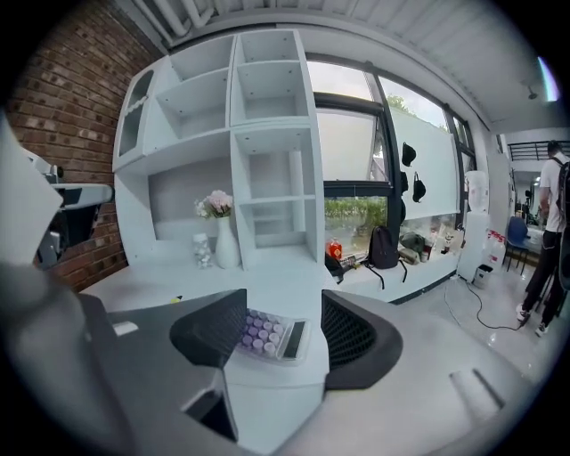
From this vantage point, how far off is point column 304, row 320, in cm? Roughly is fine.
24

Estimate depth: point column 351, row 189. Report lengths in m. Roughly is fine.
1.03

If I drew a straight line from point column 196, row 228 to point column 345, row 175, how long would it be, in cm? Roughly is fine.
130

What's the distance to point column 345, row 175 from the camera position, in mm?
1164

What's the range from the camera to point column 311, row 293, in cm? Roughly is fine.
33

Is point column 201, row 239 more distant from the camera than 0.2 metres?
Yes

